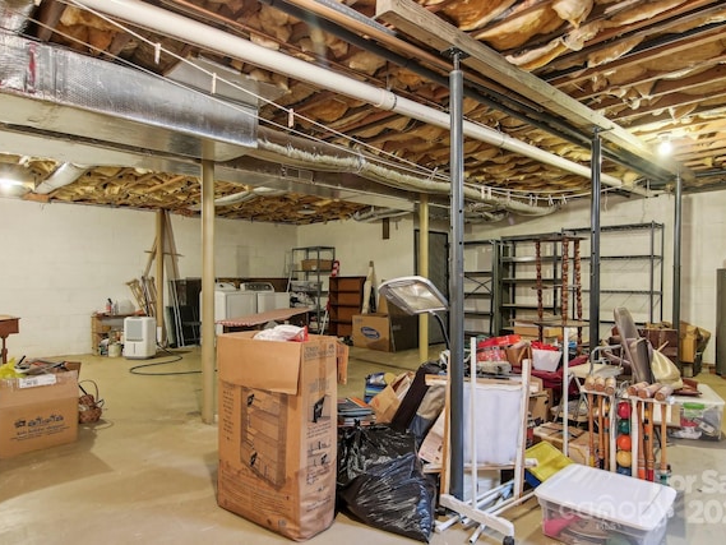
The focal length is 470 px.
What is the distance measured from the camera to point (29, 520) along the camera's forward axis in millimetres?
2333

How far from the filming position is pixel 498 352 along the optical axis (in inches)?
137

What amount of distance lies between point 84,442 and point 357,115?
308 cm

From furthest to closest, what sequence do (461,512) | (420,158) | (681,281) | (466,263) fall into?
(466,263)
(681,281)
(420,158)
(461,512)

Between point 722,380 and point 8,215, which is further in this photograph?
point 8,215

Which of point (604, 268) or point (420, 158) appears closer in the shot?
point (420, 158)

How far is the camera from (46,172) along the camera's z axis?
5.26 meters

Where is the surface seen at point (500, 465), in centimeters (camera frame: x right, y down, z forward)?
(71, 100, 241)

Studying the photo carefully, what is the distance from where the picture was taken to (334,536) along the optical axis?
2118 mm

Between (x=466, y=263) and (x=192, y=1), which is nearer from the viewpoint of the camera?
(x=192, y=1)

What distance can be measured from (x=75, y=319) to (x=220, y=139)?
18.6ft

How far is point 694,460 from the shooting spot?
9.69 ft

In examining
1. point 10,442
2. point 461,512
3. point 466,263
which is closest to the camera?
point 461,512

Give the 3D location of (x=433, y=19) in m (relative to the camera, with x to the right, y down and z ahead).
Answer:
(0.32, -1.16, 2.15)

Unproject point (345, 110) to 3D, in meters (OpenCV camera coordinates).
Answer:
(-0.13, -1.19, 3.46)

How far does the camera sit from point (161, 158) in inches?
150

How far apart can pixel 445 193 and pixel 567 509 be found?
3879 mm

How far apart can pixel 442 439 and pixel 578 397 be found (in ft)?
4.94

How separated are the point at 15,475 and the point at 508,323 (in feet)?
20.1

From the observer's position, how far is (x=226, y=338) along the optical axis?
7.65 ft

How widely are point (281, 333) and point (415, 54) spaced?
5.15 feet

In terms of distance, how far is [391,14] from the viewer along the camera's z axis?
2017 millimetres

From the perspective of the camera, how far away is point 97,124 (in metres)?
2.60
